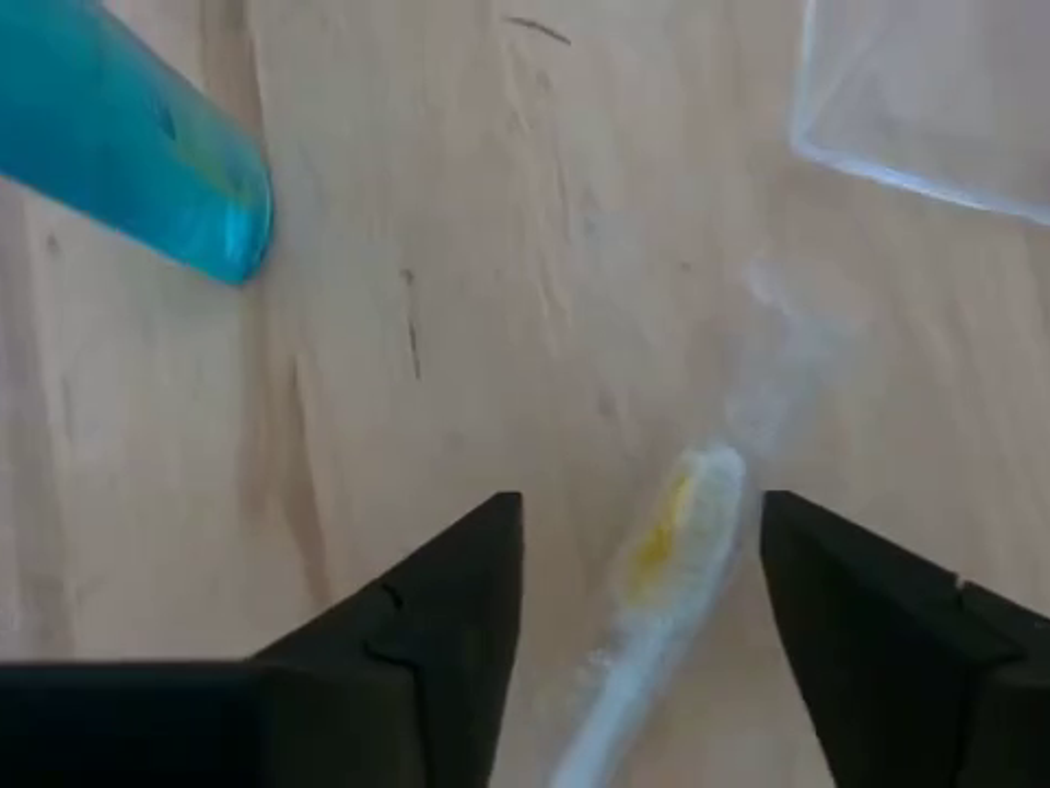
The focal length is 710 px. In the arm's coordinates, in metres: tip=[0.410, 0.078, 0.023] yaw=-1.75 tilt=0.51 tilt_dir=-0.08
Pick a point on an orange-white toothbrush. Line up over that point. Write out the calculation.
Orange-white toothbrush: at (663, 546)
Going straight down, the gripper lands at: (639, 513)
Error right in the image ≈ 0.005 m
Error up in the image ≈ -0.005 m
Image right, in the arm's axes = (cos(yaw), sin(yaw)) = (cos(-1.75), sin(-1.75)) = (-0.178, -0.984)
Image up, in the arm's axes = (-sin(yaw), cos(yaw)) = (0.984, -0.178)
Move = error right * image right + error up * image up = 0.005 * (-0.178, -0.984) + (-0.005) * (0.984, -0.178) = (-0.006, -0.004) m
Goal = tip + move = (0.410, 0.078) + (-0.006, -0.004) = (0.404, 0.074) m
Distance to move = sqrt((-0.006)^2 + (-0.004)^2) = 0.007 m
Lined up already (within 0.02 m)? 0.007 < 0.02, so yes
